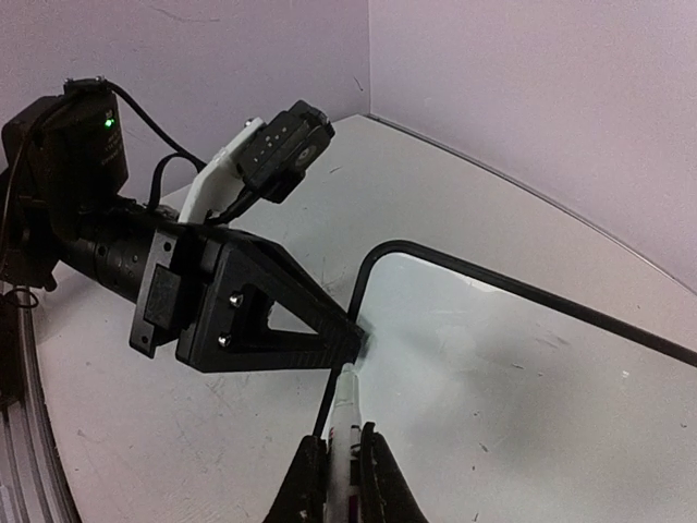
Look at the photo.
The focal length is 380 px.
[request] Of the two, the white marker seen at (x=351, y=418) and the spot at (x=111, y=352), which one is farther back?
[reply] It would be the spot at (x=111, y=352).
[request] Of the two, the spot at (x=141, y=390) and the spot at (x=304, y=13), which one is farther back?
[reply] It would be the spot at (x=304, y=13).
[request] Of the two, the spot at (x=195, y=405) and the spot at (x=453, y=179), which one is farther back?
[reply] It would be the spot at (x=453, y=179).
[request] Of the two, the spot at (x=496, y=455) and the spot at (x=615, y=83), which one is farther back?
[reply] It would be the spot at (x=615, y=83).
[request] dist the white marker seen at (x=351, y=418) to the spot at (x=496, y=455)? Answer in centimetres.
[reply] My estimate is 11.0 centimeters.
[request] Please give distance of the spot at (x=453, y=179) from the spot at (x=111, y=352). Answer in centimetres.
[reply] 53.0 centimeters
